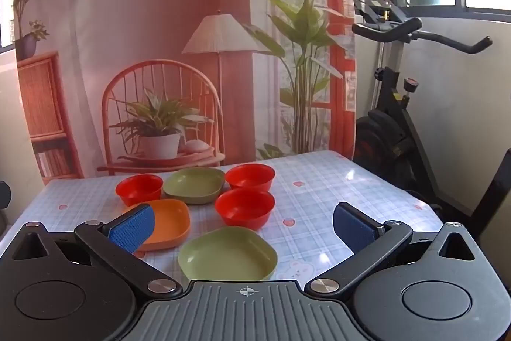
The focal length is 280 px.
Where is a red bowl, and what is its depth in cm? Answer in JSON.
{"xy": [243, 206], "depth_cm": 56.9}
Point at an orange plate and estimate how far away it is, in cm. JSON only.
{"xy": [171, 213], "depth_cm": 55.9}
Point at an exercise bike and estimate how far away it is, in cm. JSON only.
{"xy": [388, 146], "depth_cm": 93.6}
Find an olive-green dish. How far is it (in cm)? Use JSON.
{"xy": [230, 253], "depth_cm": 44.7}
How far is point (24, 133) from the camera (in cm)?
108.8
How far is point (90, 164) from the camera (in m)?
0.884
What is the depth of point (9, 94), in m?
1.020
